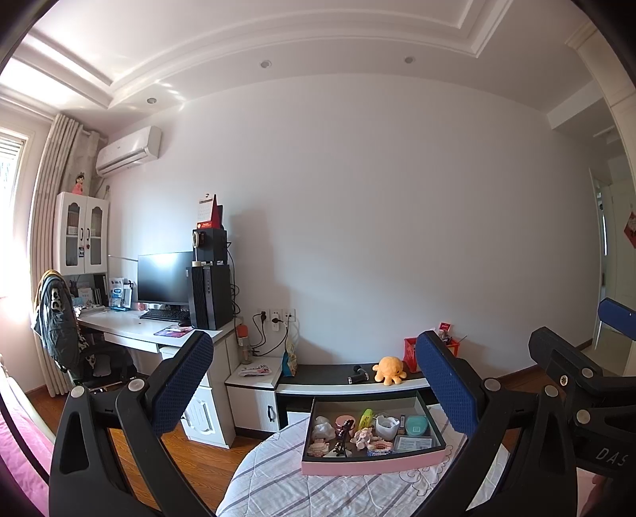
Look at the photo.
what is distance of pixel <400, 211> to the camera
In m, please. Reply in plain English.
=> Around 1.54 m.
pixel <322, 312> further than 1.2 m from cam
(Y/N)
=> Y
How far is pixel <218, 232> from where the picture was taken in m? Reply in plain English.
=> The depth is 1.41 m.
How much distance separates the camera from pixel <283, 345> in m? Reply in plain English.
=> The depth is 1.57 m.
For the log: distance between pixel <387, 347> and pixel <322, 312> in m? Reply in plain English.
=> About 0.51 m.
